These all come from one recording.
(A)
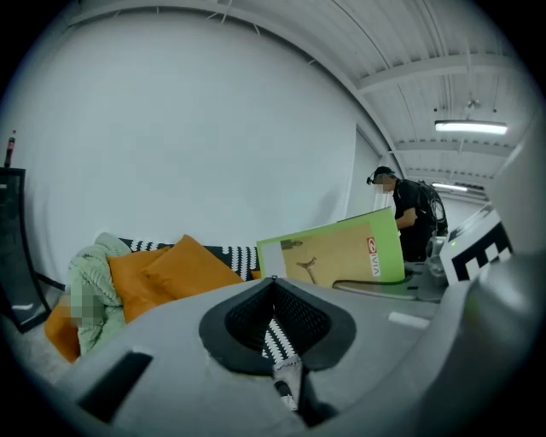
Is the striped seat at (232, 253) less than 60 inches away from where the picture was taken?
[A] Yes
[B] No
[A] Yes
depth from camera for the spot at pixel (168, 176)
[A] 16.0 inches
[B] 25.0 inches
[B] 25.0 inches
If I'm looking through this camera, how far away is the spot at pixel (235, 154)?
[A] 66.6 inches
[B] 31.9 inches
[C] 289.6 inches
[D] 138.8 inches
[B] 31.9 inches
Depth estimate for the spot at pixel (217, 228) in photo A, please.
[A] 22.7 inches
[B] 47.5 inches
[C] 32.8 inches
[C] 32.8 inches
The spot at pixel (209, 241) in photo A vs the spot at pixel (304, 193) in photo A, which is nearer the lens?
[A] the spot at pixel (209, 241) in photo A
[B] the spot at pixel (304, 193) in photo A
[A] the spot at pixel (209, 241) in photo A
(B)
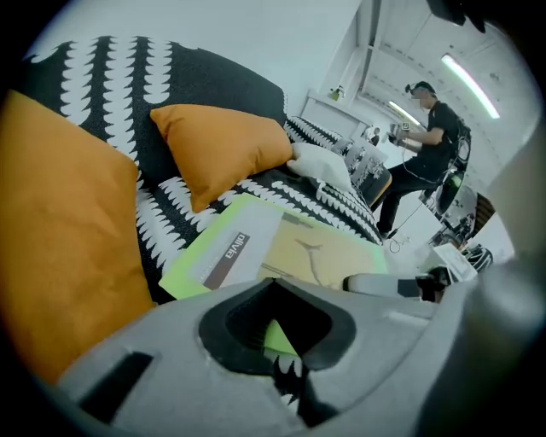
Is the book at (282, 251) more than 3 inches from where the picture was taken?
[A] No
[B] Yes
[B] Yes
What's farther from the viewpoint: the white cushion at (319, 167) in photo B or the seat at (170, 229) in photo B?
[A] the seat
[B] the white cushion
[B] the white cushion
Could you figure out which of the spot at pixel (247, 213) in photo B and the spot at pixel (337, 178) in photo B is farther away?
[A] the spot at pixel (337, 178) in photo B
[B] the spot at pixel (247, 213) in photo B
[A] the spot at pixel (337, 178) in photo B
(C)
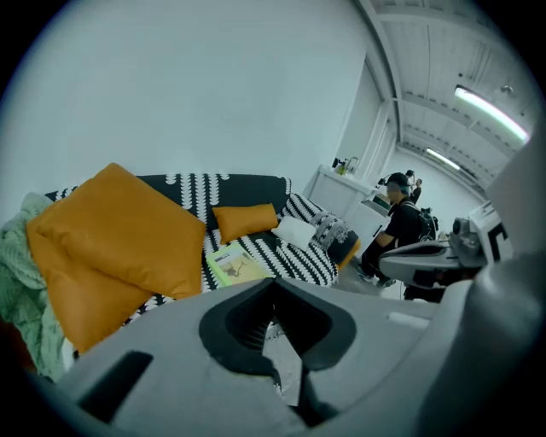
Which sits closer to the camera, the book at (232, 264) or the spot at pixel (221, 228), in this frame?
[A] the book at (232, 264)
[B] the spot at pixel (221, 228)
[A] the book at (232, 264)
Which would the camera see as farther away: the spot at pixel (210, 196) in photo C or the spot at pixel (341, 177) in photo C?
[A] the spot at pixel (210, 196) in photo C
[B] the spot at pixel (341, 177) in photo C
[B] the spot at pixel (341, 177) in photo C
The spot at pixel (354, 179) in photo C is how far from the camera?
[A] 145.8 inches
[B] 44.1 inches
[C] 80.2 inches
[B] 44.1 inches
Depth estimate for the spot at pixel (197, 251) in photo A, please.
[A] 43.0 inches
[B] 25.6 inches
[B] 25.6 inches
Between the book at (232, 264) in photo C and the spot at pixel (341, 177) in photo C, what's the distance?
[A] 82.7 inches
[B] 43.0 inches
[B] 43.0 inches
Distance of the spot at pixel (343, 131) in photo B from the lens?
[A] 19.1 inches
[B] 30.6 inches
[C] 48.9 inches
[B] 30.6 inches
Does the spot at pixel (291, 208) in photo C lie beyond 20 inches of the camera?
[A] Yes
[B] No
[A] Yes
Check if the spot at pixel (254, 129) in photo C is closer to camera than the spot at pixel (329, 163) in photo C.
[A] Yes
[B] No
[A] Yes
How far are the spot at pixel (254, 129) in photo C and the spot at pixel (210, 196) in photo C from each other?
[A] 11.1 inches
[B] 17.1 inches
[B] 17.1 inches
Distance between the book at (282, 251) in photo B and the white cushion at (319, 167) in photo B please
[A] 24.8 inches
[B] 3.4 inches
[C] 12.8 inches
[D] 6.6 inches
[C] 12.8 inches
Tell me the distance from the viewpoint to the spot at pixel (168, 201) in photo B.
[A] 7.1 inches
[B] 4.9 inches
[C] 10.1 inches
[A] 7.1 inches
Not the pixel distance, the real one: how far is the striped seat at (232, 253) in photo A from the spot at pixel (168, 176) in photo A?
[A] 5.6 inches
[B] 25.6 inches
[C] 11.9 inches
[B] 25.6 inches
